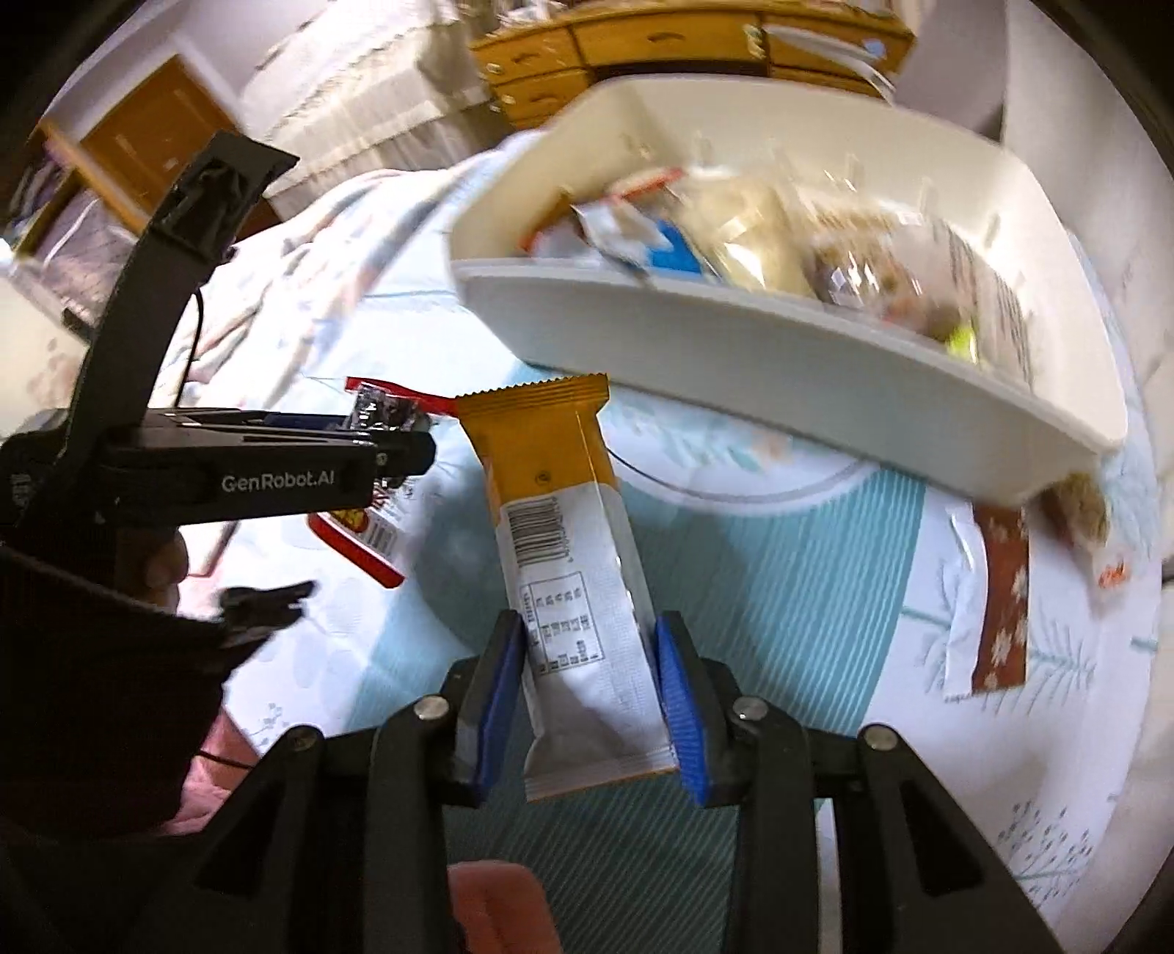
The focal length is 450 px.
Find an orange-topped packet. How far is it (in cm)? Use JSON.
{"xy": [572, 568], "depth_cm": 12.1}
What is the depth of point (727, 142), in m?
0.239
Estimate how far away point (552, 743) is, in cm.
10.4
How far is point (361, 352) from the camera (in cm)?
32.2
